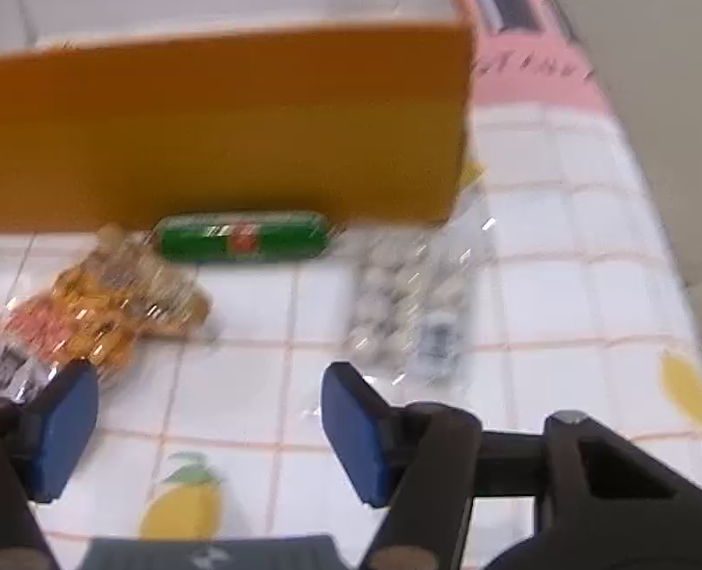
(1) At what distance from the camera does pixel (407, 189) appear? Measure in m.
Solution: 0.312 meters.
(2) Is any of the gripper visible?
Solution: Yes, it is.
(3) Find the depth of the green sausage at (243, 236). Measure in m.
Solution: 0.303 meters.
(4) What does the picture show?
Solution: A gripper with blue pads is held over a table with an orange box, a green cylindrical item and some clear plastic packs on it.
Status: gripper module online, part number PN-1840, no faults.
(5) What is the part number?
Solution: The part number is PN-1840.
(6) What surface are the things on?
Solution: They are on a white tablecloth with a grid of thin lines and yellow fruit prints.
